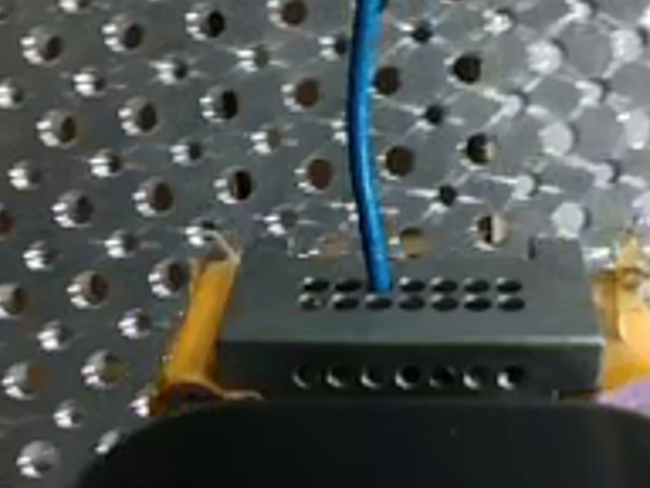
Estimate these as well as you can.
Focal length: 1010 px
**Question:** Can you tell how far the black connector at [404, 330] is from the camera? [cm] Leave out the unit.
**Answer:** 11.1

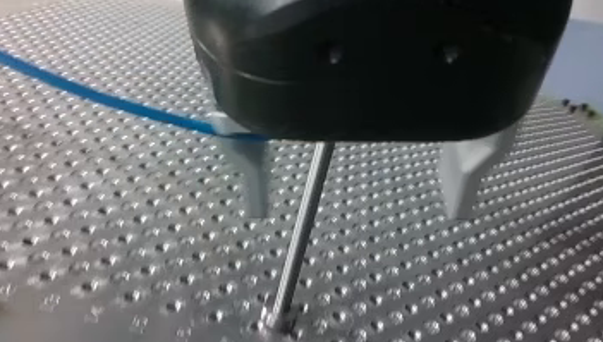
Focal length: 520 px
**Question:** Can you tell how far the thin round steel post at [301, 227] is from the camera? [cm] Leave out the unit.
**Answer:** 23.2

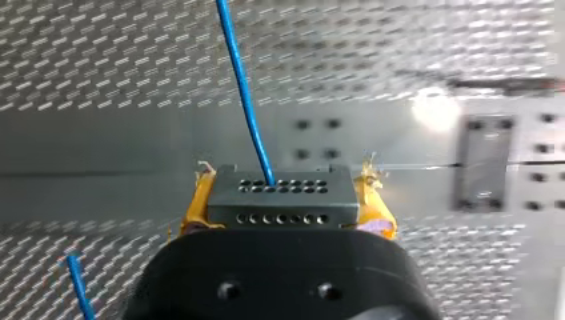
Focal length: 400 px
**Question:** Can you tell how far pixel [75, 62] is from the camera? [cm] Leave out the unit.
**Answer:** 39.3

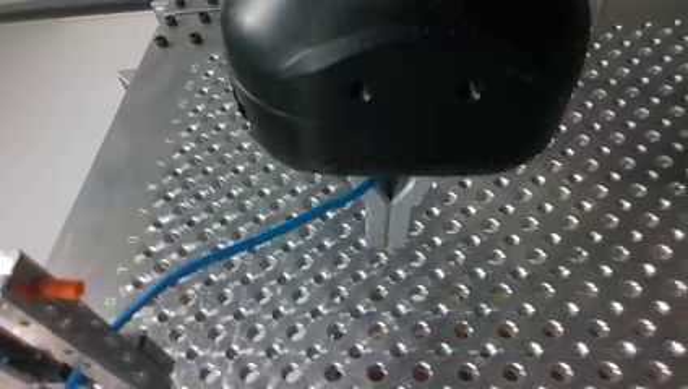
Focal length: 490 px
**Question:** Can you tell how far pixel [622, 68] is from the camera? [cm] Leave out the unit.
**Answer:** 33.1

